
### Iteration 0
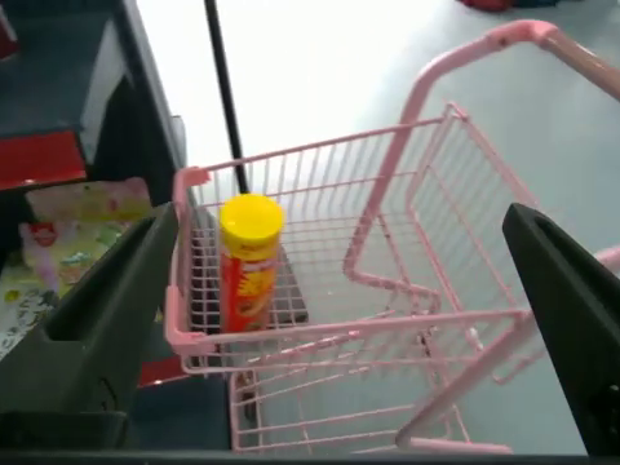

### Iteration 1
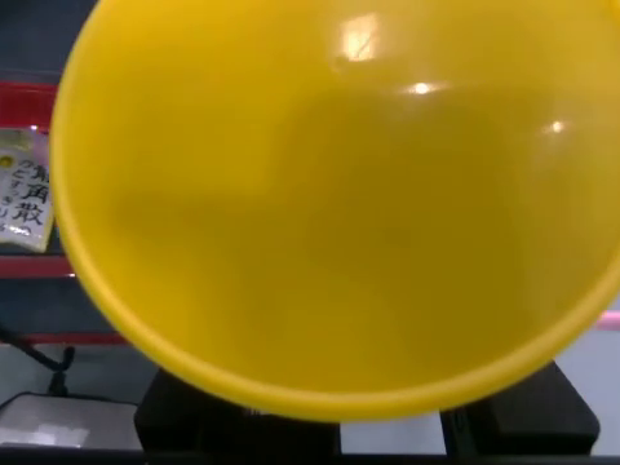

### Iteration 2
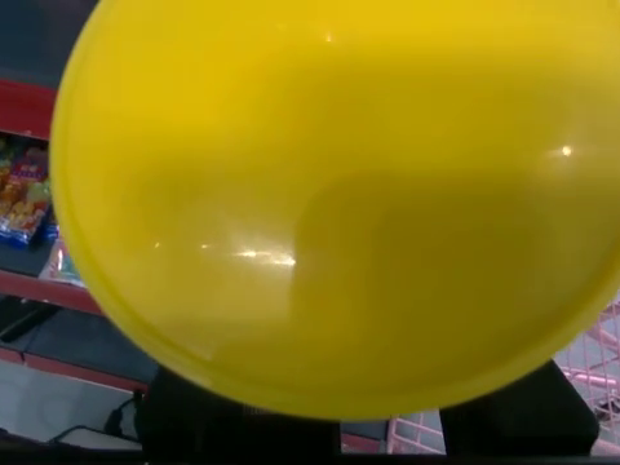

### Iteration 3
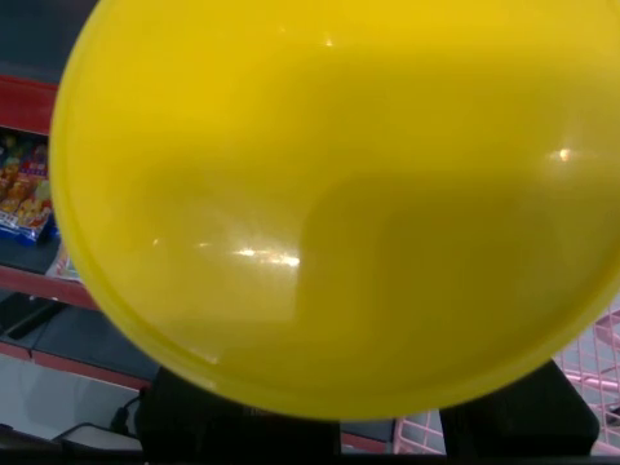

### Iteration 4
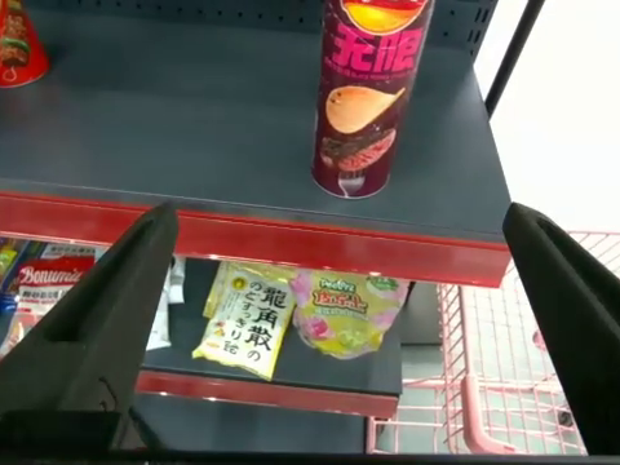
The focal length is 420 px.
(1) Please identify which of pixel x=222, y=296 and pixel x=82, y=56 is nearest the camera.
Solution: Pixel x=82, y=56
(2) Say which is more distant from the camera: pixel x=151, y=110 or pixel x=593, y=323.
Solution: Pixel x=151, y=110
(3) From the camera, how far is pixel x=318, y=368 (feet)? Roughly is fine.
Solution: 2ft
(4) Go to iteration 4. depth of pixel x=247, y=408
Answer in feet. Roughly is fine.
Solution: 3ft
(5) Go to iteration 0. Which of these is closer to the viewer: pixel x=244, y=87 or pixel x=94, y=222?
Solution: Pixel x=94, y=222
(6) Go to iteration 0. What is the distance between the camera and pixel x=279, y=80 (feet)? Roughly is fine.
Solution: 8ft
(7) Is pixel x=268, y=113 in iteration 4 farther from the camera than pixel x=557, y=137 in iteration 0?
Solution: No
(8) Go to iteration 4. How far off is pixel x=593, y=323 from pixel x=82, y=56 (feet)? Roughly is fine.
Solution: 2ft
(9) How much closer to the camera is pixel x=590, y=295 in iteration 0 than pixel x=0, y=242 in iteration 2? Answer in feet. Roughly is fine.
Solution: 2ft
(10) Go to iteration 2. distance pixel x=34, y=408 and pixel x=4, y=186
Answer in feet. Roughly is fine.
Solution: 2ft
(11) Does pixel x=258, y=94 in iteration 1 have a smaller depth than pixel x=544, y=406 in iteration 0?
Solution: Yes
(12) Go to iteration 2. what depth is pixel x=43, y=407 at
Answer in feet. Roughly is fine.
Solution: 3ft
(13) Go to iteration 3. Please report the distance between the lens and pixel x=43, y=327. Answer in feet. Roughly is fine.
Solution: 3ft
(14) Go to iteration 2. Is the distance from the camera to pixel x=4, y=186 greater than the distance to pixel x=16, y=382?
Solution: No
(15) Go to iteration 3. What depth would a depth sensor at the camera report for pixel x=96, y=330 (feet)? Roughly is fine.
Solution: 3ft
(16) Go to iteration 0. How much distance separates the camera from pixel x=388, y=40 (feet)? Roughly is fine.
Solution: 9ft
